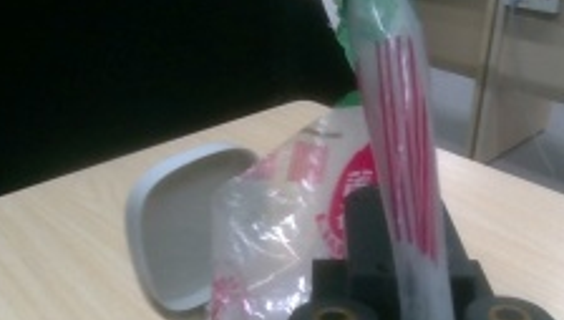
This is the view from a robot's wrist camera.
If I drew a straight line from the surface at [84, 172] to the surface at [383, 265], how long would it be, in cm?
about 58.7 cm
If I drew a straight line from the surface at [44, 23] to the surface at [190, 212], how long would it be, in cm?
about 81.5 cm
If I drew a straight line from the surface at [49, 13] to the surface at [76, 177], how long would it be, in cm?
about 45.9 cm
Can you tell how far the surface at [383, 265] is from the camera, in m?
about 0.080 m
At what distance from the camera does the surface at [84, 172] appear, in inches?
about 24.5 in
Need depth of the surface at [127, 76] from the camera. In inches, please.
about 42.7 in
